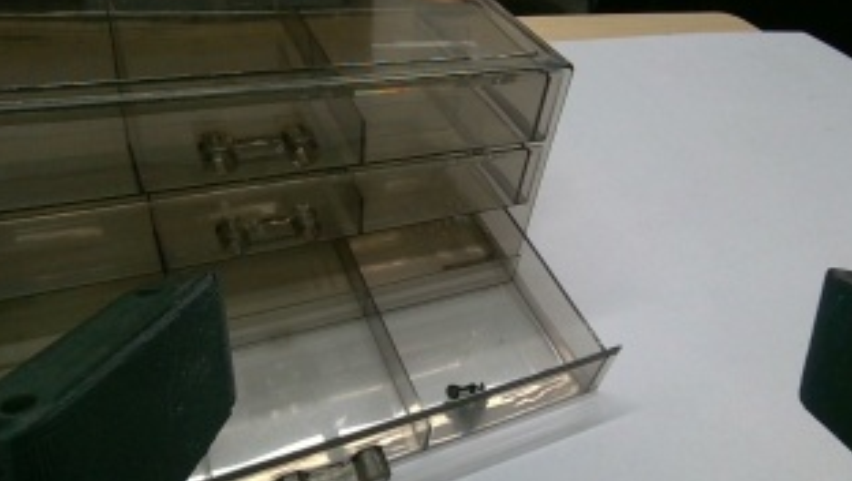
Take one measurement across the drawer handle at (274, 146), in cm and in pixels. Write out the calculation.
True span: about 3.4 cm
Edges: (201, 154), (315, 143)
Span in pixels = sqrt((315 - 201)^2 + (154 - 143)^2) = 115 px
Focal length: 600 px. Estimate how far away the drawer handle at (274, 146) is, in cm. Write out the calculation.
Depth = focal length * true span / span in pixels = 600 * 3.4 / 115 = 17.7 cm
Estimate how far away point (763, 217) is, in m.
0.359
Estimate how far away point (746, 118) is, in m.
0.450
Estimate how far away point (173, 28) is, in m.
0.218
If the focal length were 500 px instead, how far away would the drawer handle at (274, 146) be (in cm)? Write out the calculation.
Depth = focal length * true span / span in pixels = 500 * 3.4 / 115 = 14.8 cm
